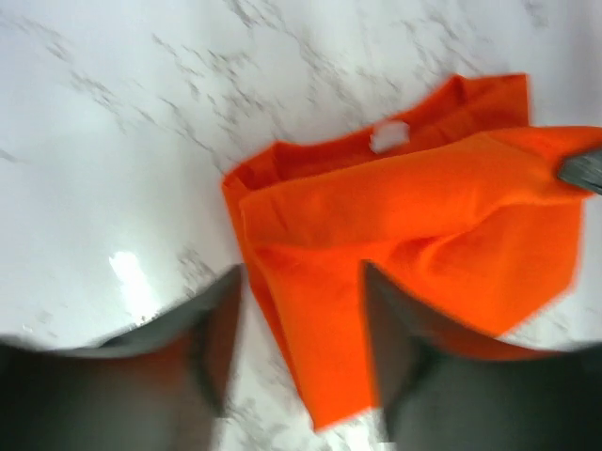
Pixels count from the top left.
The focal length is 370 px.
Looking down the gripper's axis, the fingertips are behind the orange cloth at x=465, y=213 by two inches.
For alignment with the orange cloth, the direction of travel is right.
